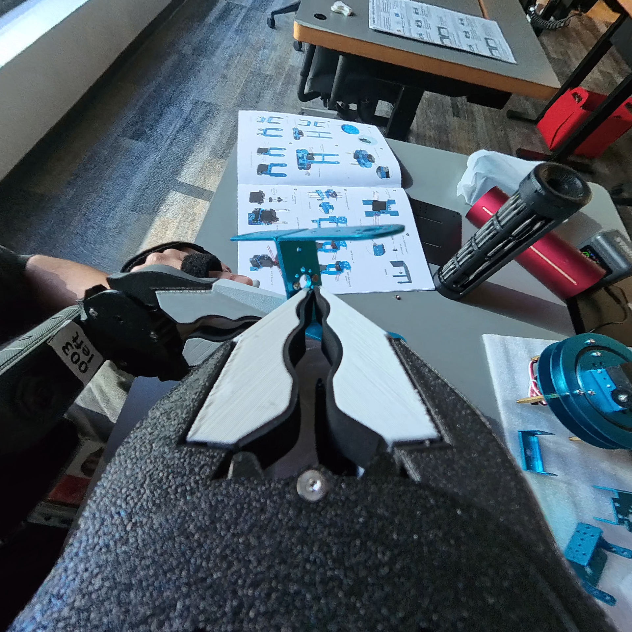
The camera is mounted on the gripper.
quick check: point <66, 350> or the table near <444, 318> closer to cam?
Point <66, 350>.
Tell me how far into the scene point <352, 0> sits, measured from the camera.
80.2 cm.
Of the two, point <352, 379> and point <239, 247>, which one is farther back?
Point <239, 247>.
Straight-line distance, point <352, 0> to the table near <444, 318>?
104.9 cm.
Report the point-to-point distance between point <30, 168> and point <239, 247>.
175.4 cm.
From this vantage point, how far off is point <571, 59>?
277.6 cm.
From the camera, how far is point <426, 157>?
52.8 cm.
